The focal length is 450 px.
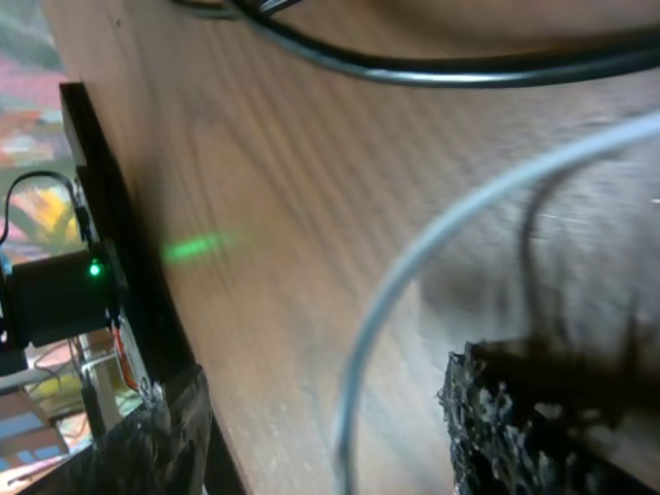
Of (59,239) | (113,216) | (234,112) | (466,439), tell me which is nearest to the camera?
(466,439)

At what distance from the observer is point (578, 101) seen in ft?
0.212

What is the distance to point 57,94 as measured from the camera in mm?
814

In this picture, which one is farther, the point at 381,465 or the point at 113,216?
the point at 113,216

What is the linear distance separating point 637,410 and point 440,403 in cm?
4.3

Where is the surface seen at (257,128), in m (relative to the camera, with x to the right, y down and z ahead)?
(-0.024, -0.039, 0.145)

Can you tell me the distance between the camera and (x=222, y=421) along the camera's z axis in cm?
26.8

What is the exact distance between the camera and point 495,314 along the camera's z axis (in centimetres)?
8.5

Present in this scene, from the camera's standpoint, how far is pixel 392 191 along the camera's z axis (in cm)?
10.1

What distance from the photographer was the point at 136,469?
6.1cm

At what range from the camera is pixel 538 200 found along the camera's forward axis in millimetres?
73

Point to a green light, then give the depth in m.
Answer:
(94, 270), 0.319 m

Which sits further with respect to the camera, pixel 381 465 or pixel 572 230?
pixel 381 465

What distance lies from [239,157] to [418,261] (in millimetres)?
89

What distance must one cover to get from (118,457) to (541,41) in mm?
84

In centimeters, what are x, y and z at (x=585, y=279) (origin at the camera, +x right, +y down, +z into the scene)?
(4.0, 0.5, 7.0)

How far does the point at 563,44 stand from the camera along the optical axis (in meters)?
0.064

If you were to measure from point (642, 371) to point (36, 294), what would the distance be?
1.133ft
